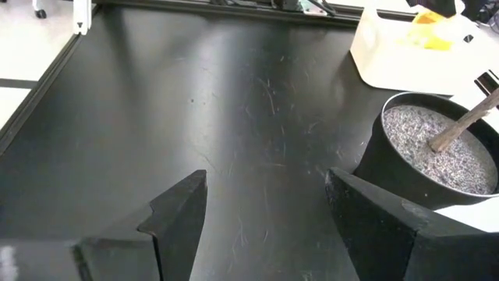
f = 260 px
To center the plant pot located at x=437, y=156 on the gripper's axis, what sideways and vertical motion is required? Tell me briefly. Move 16.6 cm to the right and 4.2 cm down.
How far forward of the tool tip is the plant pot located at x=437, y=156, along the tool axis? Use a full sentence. Measured along the approach axis, the fingertips are short of the plant pot located at x=437, y=156 by 11.9 cm.
